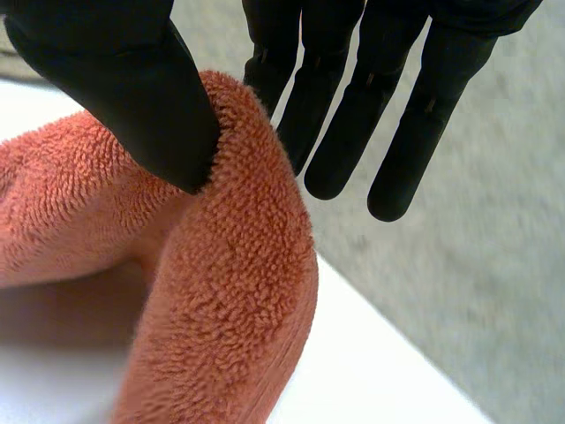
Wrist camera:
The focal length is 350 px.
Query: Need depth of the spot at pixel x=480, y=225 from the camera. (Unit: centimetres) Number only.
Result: 53.5
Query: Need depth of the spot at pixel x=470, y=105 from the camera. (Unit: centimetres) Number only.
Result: 52.0
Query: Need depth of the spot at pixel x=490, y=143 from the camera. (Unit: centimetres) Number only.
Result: 51.5
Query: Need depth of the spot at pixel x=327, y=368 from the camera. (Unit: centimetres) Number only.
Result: 41.3
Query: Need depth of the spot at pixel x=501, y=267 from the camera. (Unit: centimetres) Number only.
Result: 52.8
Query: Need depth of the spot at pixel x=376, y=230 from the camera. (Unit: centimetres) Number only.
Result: 60.5
